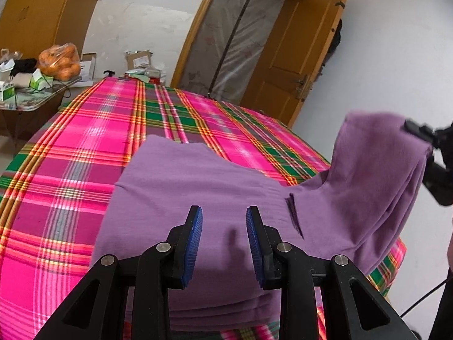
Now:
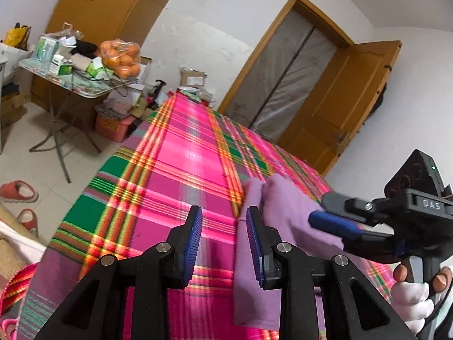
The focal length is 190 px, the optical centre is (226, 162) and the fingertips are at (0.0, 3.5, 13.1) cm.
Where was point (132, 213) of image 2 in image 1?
[18, 199]
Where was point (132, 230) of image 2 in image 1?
[15, 214]
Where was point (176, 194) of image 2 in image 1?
[60, 173]
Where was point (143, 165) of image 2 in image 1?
[39, 154]
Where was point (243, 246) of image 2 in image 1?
[107, 215]
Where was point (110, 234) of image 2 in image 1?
[1, 220]
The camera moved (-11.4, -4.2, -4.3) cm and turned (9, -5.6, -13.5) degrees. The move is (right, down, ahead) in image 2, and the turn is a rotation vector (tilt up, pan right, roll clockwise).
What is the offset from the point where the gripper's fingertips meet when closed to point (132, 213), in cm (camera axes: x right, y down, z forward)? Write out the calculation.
Match in image 1: (18, 199)
Lens distortion: too large to triangulate
Depth by eye ≈ 15.5 cm
Right of the camera ≈ -8.6 cm
Down from the camera ≈ 4.7 cm
From the fingertips = (right, down, depth) − fingertips = (-8.6, 4.7, 15.5) − (0.0, 3.5, 13.1) = (-8.6, 1.2, 2.4) cm
Would closing now pinch that exact spot? no
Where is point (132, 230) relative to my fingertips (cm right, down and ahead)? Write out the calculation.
Match in image 1: (15, 214)
Lens distortion: too large to triangulate
Depth by eye ≈ 14.0 cm
Right of the camera ≈ -8.0 cm
Down from the camera ≈ 5.8 cm
From the fingertips = (right, down, depth) − fingertips = (-8.0, 5.8, 14.0) − (0.0, 3.5, 13.1) = (-8.0, 2.3, 0.9) cm
Would closing now pinch that exact spot? no
